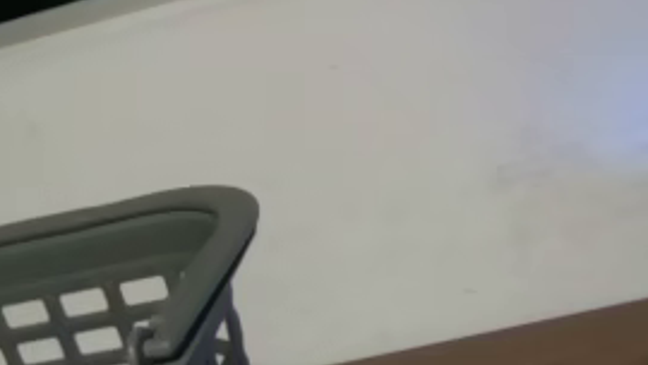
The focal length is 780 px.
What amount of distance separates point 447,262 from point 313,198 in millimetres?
131

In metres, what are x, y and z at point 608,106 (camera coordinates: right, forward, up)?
(0.231, 0.630, 0.061)

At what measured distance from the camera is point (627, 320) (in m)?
0.653

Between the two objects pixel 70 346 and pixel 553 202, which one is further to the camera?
pixel 553 202

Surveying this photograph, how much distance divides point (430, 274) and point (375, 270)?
4.9 cm

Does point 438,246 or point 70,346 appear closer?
point 70,346

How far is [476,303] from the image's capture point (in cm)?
68.9

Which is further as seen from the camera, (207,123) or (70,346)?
(207,123)

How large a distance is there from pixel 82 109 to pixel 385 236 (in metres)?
0.275

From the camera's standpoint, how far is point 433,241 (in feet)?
2.206

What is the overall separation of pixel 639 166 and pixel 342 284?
272 mm

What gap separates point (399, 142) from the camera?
648 mm

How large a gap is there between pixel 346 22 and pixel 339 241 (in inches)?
7.27

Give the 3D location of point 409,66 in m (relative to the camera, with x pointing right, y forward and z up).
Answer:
(0.069, 0.630, 0.092)

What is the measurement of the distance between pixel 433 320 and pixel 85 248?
0.388 metres

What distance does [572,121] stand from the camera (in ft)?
2.083

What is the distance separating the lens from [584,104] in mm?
630

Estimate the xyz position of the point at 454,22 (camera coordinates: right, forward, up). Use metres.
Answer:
(0.103, 0.618, 0.124)

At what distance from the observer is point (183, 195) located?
372 millimetres

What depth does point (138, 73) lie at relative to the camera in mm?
647

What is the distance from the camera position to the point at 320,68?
635 millimetres
